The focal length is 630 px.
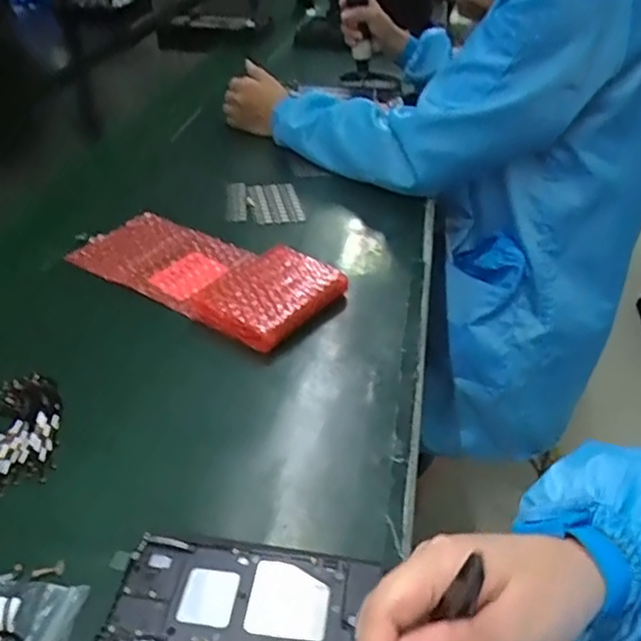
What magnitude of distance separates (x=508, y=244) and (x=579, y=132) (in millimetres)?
162

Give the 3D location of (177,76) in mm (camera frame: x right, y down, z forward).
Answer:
(-329, -562, 1441)

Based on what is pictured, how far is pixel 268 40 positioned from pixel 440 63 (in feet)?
1.485

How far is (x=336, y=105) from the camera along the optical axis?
822mm

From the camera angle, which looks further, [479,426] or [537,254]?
[479,426]

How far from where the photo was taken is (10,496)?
25.82 inches

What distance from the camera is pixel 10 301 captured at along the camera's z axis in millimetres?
648

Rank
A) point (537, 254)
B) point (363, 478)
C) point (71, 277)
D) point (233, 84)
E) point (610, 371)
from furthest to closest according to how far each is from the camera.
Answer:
point (610, 371) > point (233, 84) > point (537, 254) > point (71, 277) > point (363, 478)

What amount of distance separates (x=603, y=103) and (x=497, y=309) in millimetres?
284

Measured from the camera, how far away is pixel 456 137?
71.8 cm

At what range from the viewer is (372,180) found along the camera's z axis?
2.658 feet

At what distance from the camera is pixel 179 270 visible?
2.115 ft

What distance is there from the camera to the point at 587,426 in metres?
1.749

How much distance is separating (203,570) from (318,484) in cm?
10.1

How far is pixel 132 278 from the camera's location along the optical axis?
2.063ft

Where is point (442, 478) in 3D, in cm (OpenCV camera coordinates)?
(24.0, 31.1, 123.2)

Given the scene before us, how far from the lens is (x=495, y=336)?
2.830 feet

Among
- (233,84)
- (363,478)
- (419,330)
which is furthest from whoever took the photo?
(233,84)

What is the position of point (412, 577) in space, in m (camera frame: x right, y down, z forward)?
(0.037, 0.105, 0.255)

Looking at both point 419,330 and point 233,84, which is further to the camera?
point 233,84

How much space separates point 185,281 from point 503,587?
452 millimetres

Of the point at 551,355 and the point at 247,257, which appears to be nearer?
the point at 247,257

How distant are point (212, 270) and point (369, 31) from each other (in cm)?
62.5
